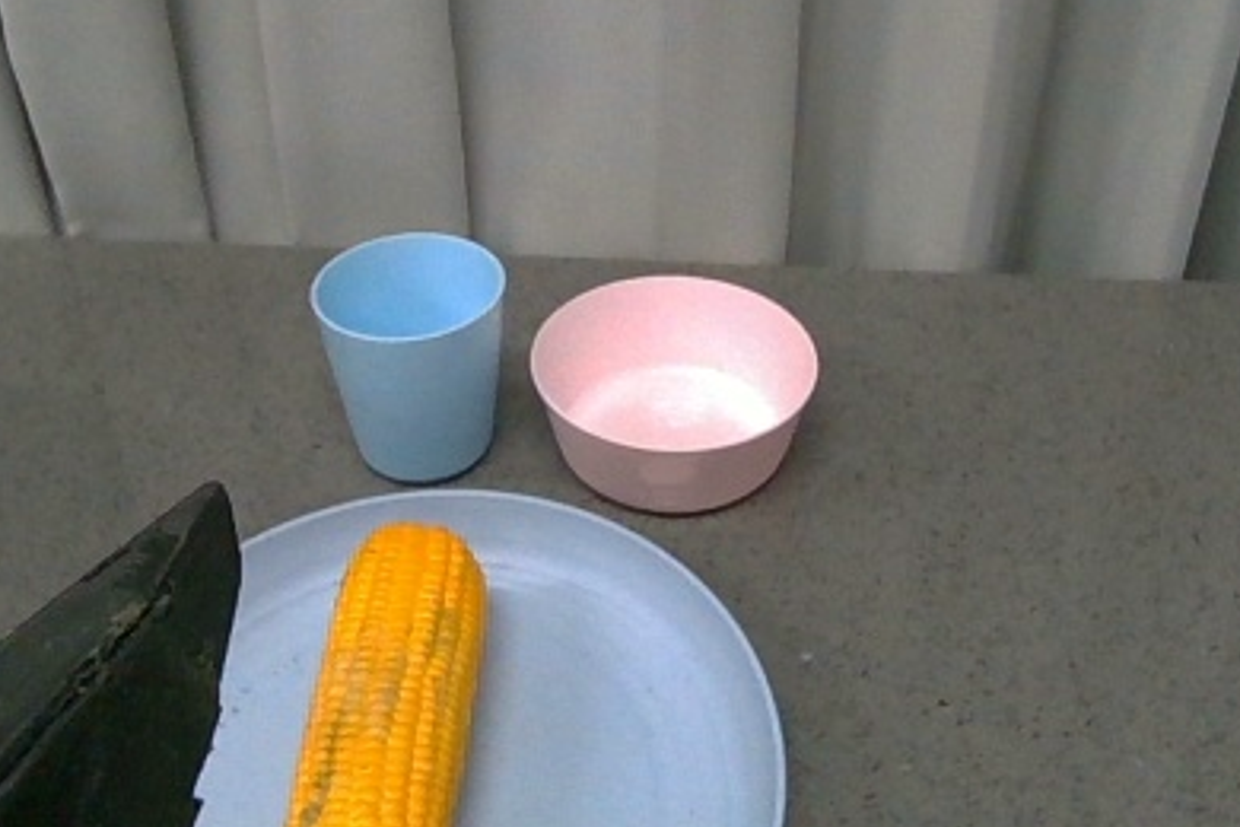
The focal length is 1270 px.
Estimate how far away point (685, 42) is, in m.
0.62
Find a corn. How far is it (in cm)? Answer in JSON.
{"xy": [395, 685], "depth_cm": 38.2}
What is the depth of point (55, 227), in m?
0.71
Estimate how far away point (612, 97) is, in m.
0.64
